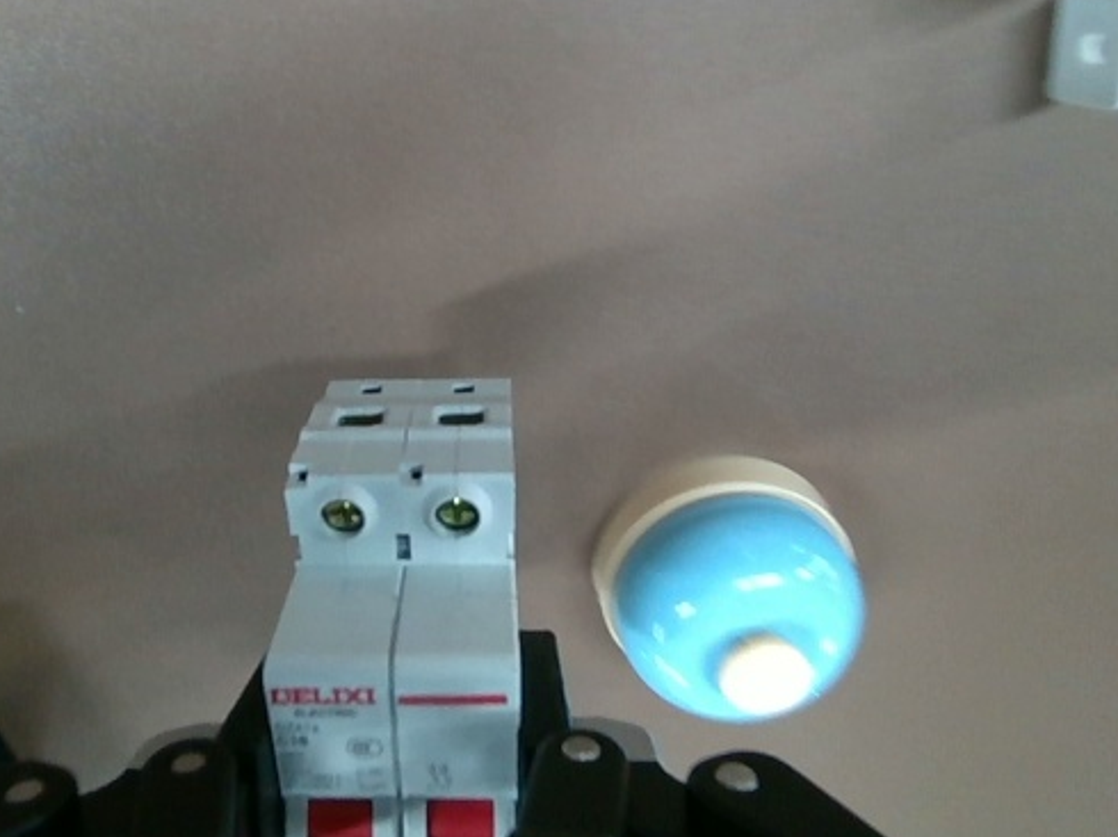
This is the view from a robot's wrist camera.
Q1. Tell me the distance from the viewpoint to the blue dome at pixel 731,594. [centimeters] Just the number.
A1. 19.8

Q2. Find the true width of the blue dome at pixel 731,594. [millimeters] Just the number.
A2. 60

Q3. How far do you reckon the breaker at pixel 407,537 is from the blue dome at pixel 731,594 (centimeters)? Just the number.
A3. 9.2

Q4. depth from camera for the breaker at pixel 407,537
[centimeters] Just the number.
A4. 14.2

